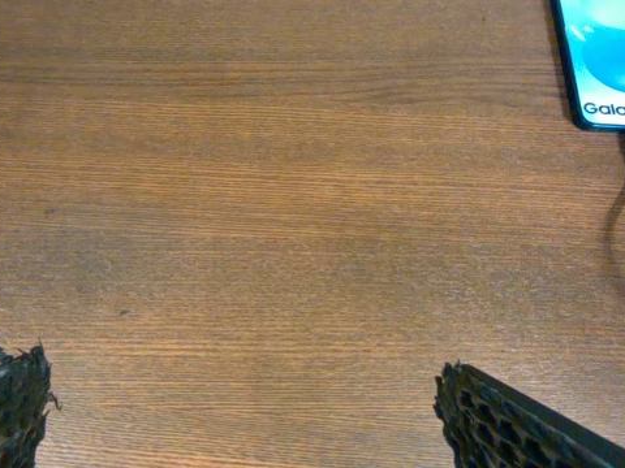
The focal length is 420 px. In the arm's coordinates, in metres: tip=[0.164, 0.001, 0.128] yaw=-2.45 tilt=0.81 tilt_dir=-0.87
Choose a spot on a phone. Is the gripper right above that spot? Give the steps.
Phone: pixel (611, 30)
Going straight down, the gripper lands at: (251, 388)
Gap right in the image ≈ 0.258 m
Gap up in the image ≈ 0.246 m
Image right, in the arm's axes = (cos(yaw), sin(yaw)) = (cos(-2.45), sin(-2.45)) = (-0.770, -0.638)
Image up, in the arm's axes = (-sin(yaw), cos(yaw)) = (0.638, -0.770)
Move = gap right * image right + gap up * image up = 0.258 * (-0.770, -0.638) + 0.246 * (0.638, -0.770) = (-0.042, -0.354) m
New position = tip + move = (0.164, 0.001) + (-0.042, -0.354) = (0.122, -0.353) m
Distance to move = sqrt((-0.042)^2 + (-0.354)^2) = 0.356 m
Lined up (within 0.02 m)? 0.356 >= 0.02, so no
